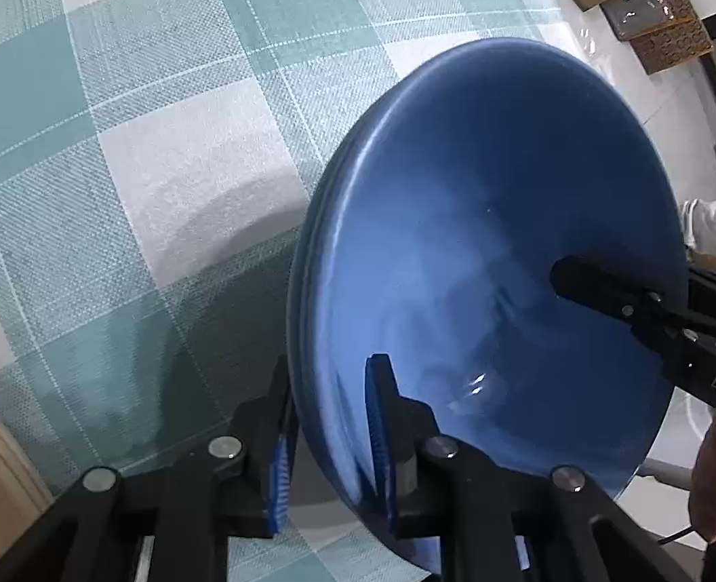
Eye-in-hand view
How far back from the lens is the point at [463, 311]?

Maybe 17.5 centimetres.

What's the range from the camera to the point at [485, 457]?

Looks like 7.8 centimetres.

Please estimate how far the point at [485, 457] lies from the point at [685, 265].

Estimated: 13.9 centimetres.

